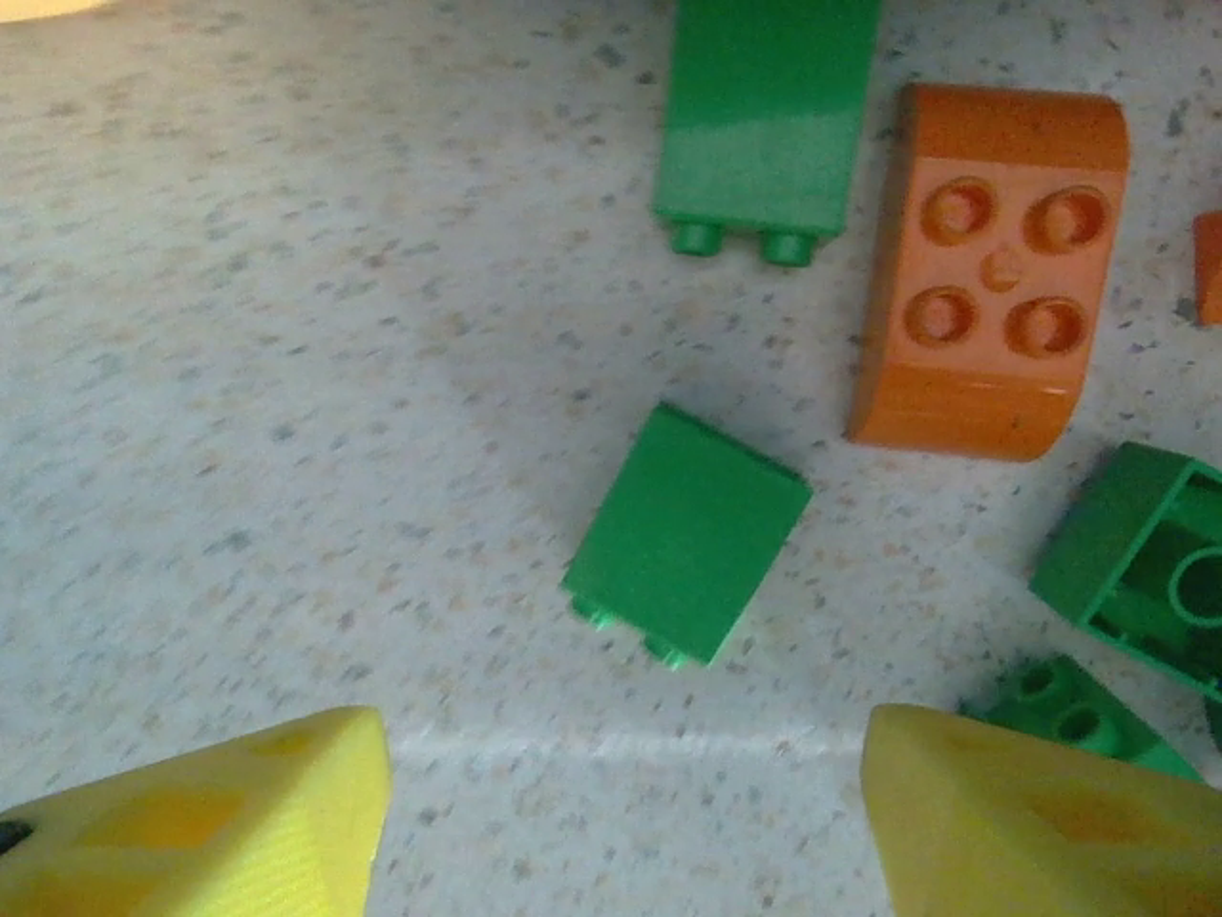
how long is the orange brick seen at (988, 268) actually, not in the image
Use m. Answer in JSON.
Answer:
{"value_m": 0.058}
Which one's further back, the orange brick seen at (988, 268) or the table seen at (287, 287)? Answer in JSON.
Answer:
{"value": "table"}
Judging from the image, how far is the table seen at (287, 287) from the orange brick seen at (988, 268)? Use m. Answer in JSON.
Answer:
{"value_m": 0.128}
